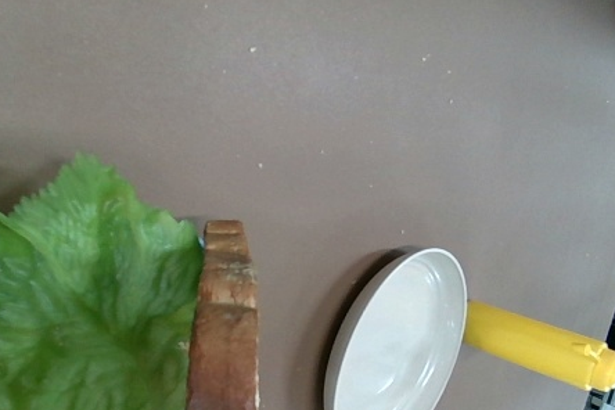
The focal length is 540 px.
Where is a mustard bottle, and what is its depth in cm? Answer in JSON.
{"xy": [579, 360], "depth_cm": 51.1}
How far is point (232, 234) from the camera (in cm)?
18.7
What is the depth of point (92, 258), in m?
0.211
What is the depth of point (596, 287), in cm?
105.0
